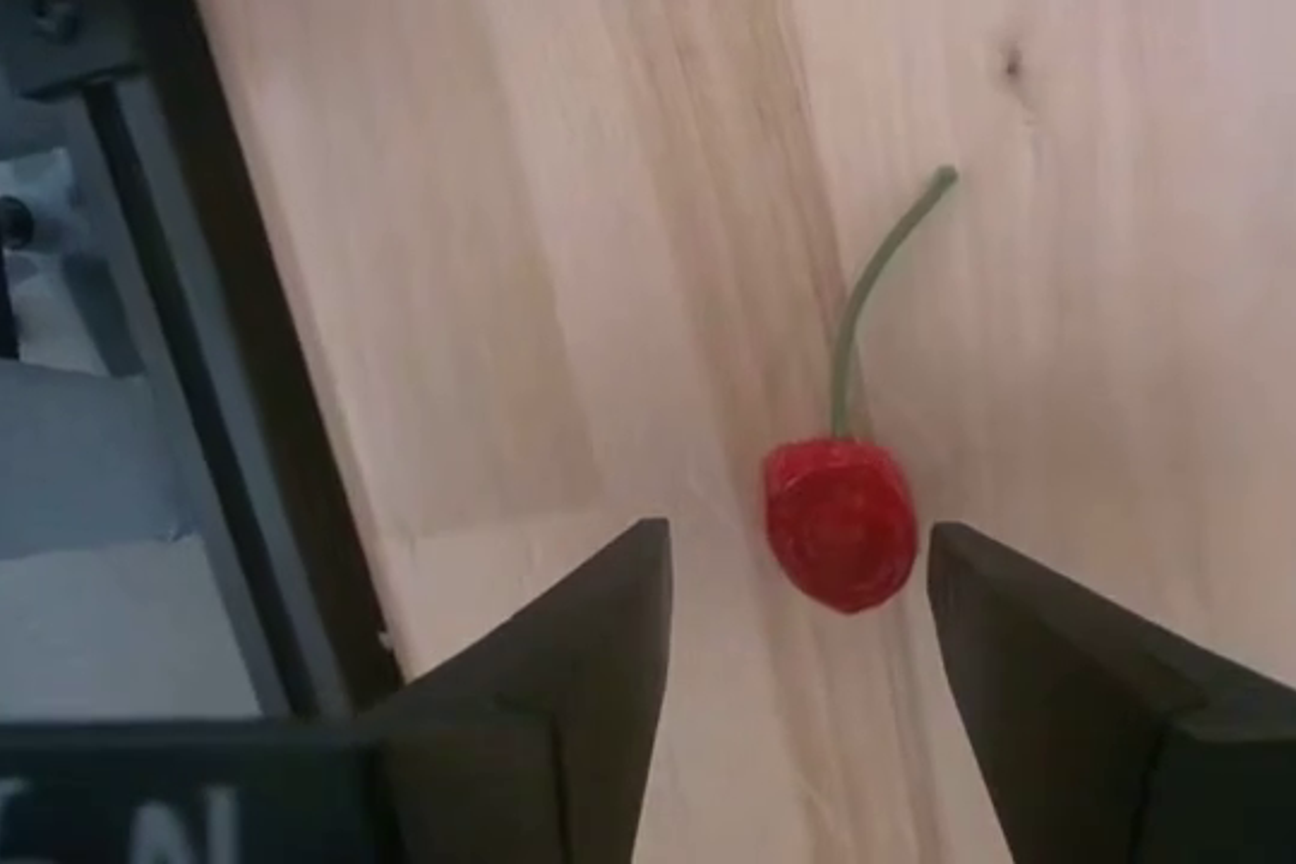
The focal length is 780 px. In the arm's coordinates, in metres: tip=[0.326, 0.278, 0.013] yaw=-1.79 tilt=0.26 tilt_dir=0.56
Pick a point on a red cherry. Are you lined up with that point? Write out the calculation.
Red cherry: at (843, 522)
Where the gripper would land: (817, 554)
Offset right in the image ≈ 0.003 m
Offset up in the image ≈ 0.005 m
Image right, in the arm's axes = (cos(yaw), sin(yaw)) = (cos(-1.79), sin(-1.79)) = (-0.217, -0.976)
Image up, in the arm's axes = (-sin(yaw), cos(yaw)) = (0.976, -0.217)
Move = offset right × image right + offset up × image up = 0.003 × (-0.217, -0.976) + 0.005 × (0.976, -0.217) = (0.004, -0.004) m
Target = tip + move = (0.326, 0.278) + (0.004, -0.004) = (0.330, 0.274) m
Length of the move = √(0.004² + (-0.004)²) = 0.006 m
Lined up (within 0.02 m)? 0.006 < 0.02, so yes
